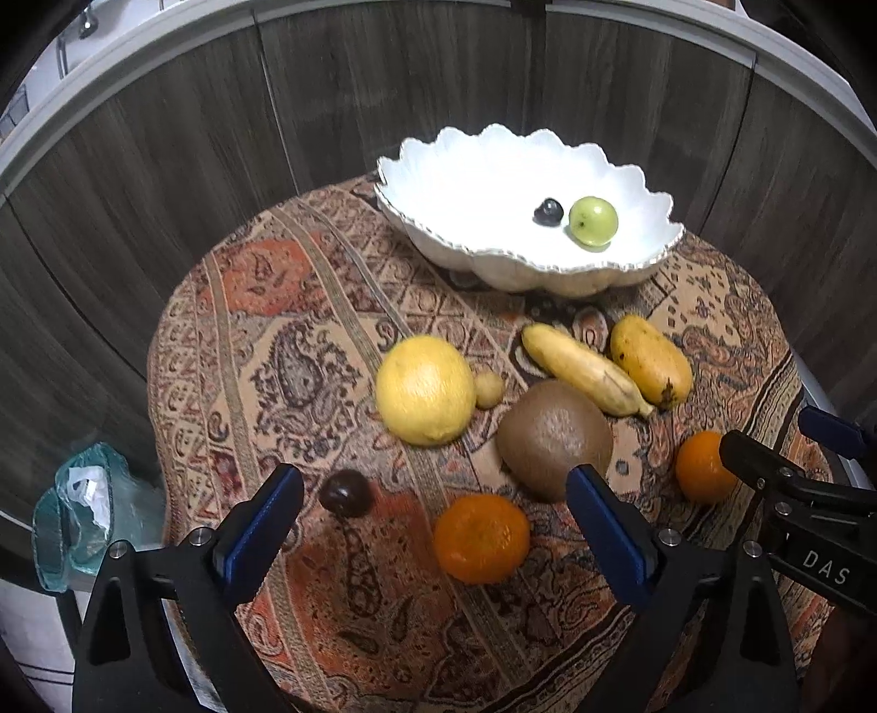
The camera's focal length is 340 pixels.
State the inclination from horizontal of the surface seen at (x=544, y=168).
42°
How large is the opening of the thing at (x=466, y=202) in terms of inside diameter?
270mm
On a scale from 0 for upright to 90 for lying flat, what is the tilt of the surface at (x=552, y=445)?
66°
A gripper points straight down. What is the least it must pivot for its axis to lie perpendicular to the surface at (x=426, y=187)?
44°
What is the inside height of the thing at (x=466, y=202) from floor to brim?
61mm
